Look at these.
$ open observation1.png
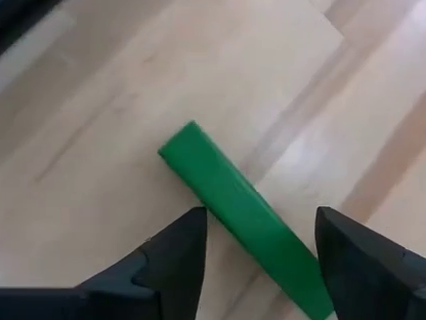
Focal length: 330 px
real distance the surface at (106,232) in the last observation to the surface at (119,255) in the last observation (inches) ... 0.4
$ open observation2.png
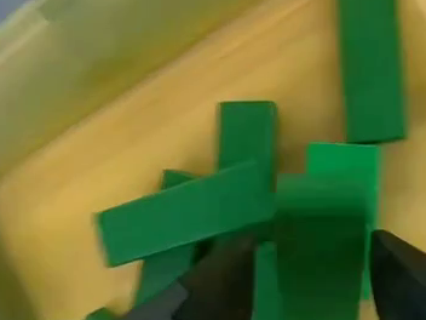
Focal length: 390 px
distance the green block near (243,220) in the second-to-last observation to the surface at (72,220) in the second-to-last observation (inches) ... 2.3
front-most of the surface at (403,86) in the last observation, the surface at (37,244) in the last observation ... surface at (403,86) in the last observation
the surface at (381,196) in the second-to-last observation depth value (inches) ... 5.0
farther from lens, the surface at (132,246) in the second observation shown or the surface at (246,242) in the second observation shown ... surface at (132,246) in the second observation shown
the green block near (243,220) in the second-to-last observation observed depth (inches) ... 4.3
